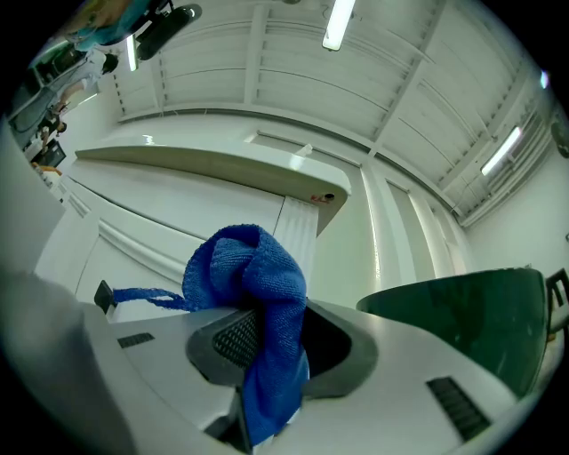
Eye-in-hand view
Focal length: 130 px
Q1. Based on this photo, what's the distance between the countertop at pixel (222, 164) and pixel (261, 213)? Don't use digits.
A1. Eighty-nine millimetres

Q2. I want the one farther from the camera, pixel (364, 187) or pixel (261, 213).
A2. Pixel (364, 187)

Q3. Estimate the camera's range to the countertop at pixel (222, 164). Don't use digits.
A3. One hundred sixty-four millimetres

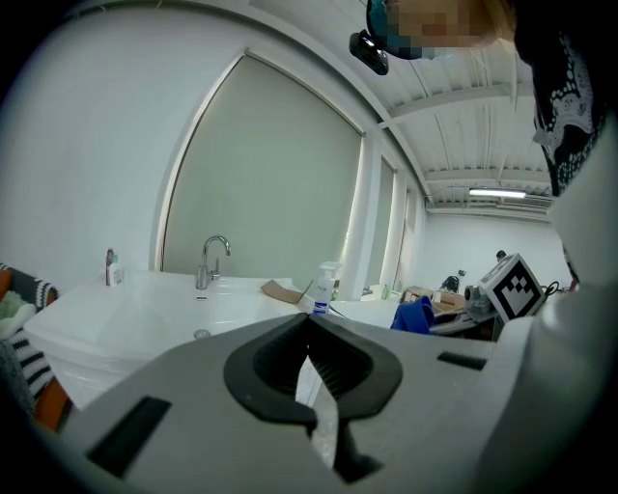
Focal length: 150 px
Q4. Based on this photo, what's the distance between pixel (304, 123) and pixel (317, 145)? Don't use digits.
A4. Two hundred twenty-five millimetres

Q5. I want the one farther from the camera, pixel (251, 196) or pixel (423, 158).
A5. Pixel (423, 158)

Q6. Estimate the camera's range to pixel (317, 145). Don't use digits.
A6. One thousand one hundred ninety-three millimetres

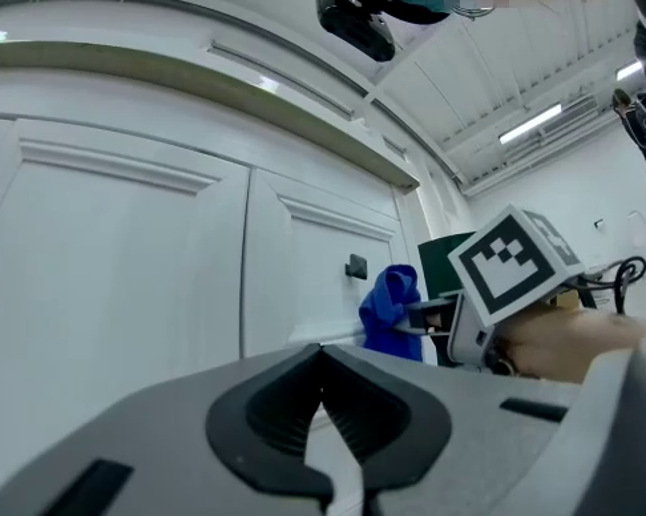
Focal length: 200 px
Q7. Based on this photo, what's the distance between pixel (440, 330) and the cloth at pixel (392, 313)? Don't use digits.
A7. Fifty-one millimetres

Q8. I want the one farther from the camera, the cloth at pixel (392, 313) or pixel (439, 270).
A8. Pixel (439, 270)

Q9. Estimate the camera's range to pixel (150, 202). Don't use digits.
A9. One hundred forty-seven millimetres

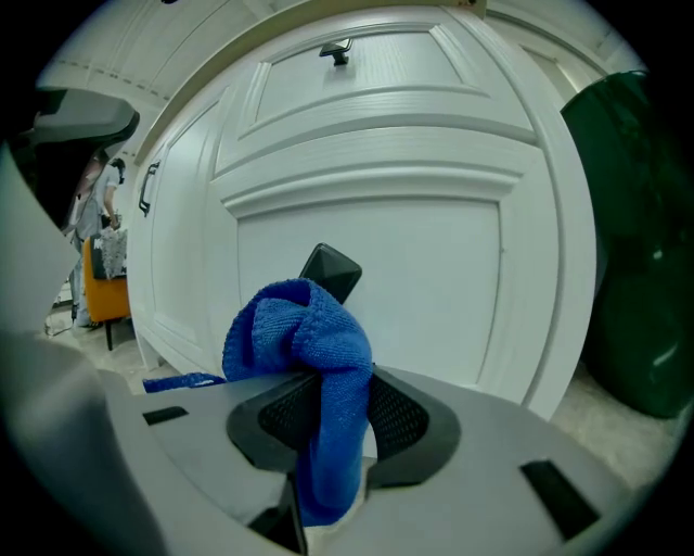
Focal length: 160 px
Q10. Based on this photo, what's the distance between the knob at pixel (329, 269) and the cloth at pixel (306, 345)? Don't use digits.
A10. Forty millimetres

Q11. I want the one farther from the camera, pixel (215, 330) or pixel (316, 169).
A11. Pixel (215, 330)

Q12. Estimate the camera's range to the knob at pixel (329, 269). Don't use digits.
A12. Eighty-seven millimetres

